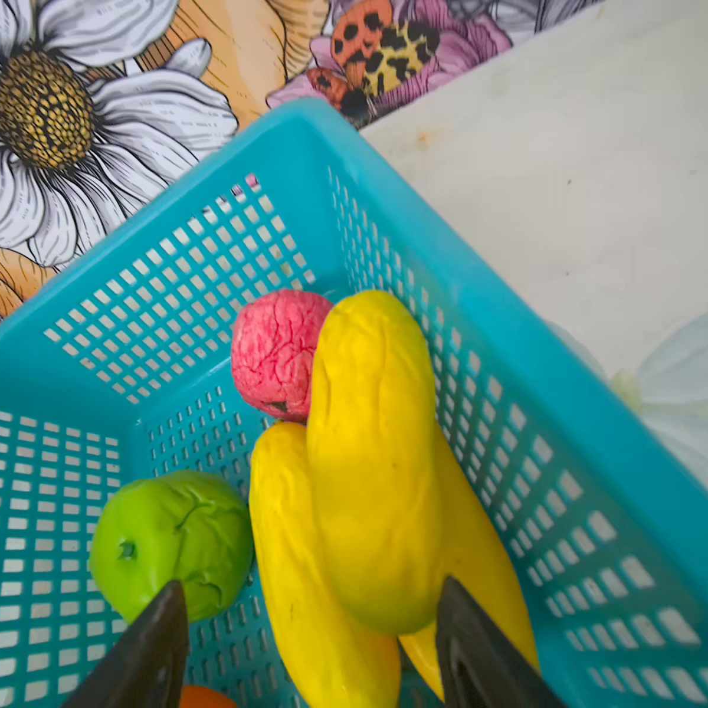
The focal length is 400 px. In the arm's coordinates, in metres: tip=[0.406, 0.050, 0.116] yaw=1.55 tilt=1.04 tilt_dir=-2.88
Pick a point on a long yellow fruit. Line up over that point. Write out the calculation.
Long yellow fruit: pixel (477, 559)
Spot straight below the gripper: (345, 599)
Error right in the picture ~ 0.034 m
Error up in the picture ~ 0.011 m
Picture right, in the arm's axes = (cos(yaw), sin(yaw)) = (cos(1.55), sin(1.55)) = (0.021, 1.000)
Picture up, in the arm's axes = (-sin(yaw), cos(yaw)) = (-1.000, 0.021)
Move = error right * picture right + error up * picture up = 0.034 * (0.021, 1.000) + 0.011 * (-1.000, 0.021) = (-0.010, 0.034) m
Goal = tip + move = (0.406, 0.050) + (-0.010, 0.034) = (0.396, 0.084) m
Length of the move = sqrt((-0.010)**2 + 0.034**2) = 0.035 m
Lined up before the move (within 0.02 m)? 0.035 >= 0.02, so no
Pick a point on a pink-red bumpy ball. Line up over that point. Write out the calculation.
Pink-red bumpy ball: pixel (280, 320)
Spot straight below the gripper: (345, 599)
Error right in the picture ~ -0.044 m
Error up in the picture ~ 0.121 m
Picture right, in the arm's axes = (cos(yaw), sin(yaw)) = (cos(1.55), sin(1.55)) = (0.021, 1.000)
Picture up, in the arm's axes = (-sin(yaw), cos(yaw)) = (-1.000, 0.021)
Move = error right * picture right + error up * picture up = -0.044 * (0.021, 1.000) + 0.121 * (-1.000, 0.021) = (-0.122, -0.041) m
Goal = tip + move = (0.406, 0.050) + (-0.122, -0.041) = (0.284, 0.009) m
Length of the move = sqrt((-0.122)**2 + (-0.041)**2) = 0.129 m
Lined up before the move (within 0.02 m)? 0.129 >= 0.02, so no
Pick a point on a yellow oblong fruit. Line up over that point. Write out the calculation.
Yellow oblong fruit: pixel (370, 431)
Spot straight below the gripper: (345, 599)
Error right in the picture ~ 0.013 m
Error up in the picture ~ 0.040 m
Picture right, in the arm's axes = (cos(yaw), sin(yaw)) = (cos(1.55), sin(1.55)) = (0.021, 1.000)
Picture up, in the arm's axes = (-sin(yaw), cos(yaw)) = (-1.000, 0.021)
Move = error right * picture right + error up * picture up = 0.013 * (0.021, 1.000) + 0.040 * (-1.000, 0.021) = (-0.040, 0.014) m
Goal = tip + move = (0.406, 0.050) + (-0.040, 0.014) = (0.366, 0.064) m
Length of the move = sqrt((-0.040)**2 + 0.014**2) = 0.042 m
Lined up before the move (within 0.02 m)? 0.042 >= 0.02, so no
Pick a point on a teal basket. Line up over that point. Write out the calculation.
Teal basket: pixel (99, 399)
Spot straight below the gripper: (345, 599)
Error right in the picture ~ -0.210 m
Error up in the picture ~ 0.123 m
Picture right, in the arm's axes = (cos(yaw), sin(yaw)) = (cos(1.55), sin(1.55)) = (0.021, 1.000)
Picture up, in the arm's axes = (-sin(yaw), cos(yaw)) = (-1.000, 0.021)
Move = error right * picture right + error up * picture up = -0.210 * (0.021, 1.000) + 0.123 * (-1.000, 0.021) = (-0.127, -0.207) m
Goal = tip + move = (0.406, 0.050) + (-0.127, -0.207) = (0.279, -0.157) m
Length of the move = sqrt((-0.127)**2 + (-0.207)**2) = 0.243 m
Lined up before the move (within 0.02 m)? 0.243 >= 0.02, so no
